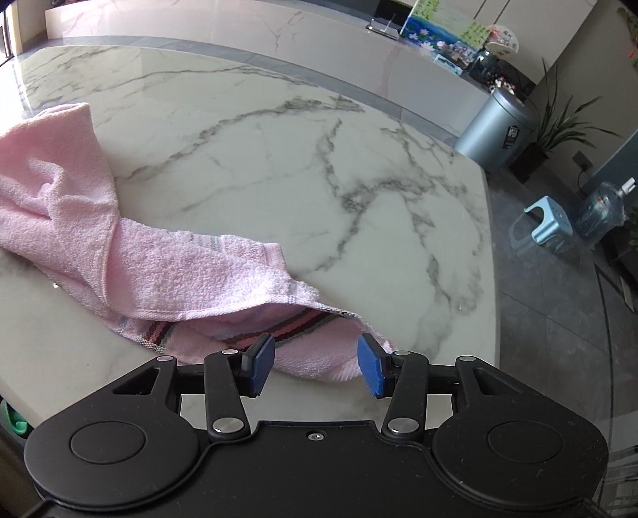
camera-nearest of pixel (x=471, y=373) and pixel (x=197, y=187) ... pixel (x=471, y=373)
pixel (x=312, y=125) camera range (mm) ... 367
pixel (x=572, y=338) range from camera (mm) ... 883
pixel (x=266, y=186) z-depth (mm) ... 300
pixel (x=197, y=187) to pixel (x=572, y=338) dist (mm) ... 1373
estimated depth of pixel (x=537, y=384) (mm) ... 740
